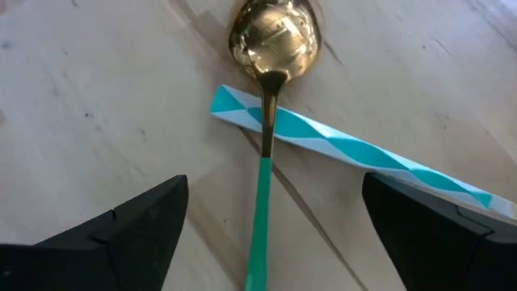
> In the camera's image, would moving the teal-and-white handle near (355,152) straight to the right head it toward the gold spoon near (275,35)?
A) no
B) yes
A)
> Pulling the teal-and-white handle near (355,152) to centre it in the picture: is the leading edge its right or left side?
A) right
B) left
B)
